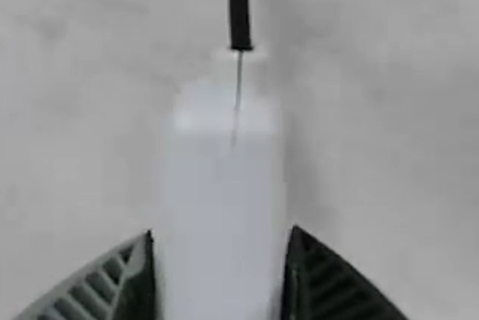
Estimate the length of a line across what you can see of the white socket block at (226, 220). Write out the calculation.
Actual size: about 2.1 cm
Endpoints: (158, 220), (285, 220)
Apparent size = 285 - 158 = 127 px
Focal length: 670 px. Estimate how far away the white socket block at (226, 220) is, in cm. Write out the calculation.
Distance from the camera = focal length * actual size / apparent size = 670 * 2.1 / 127 = 11.1 cm
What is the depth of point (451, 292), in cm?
14.3
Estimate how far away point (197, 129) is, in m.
0.11
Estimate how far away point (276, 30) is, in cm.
13.8
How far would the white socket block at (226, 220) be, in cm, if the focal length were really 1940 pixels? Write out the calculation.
Distance from the camera = focal length * actual size / apparent size = 1940 * 2.1 / 127 = 32.1 cm
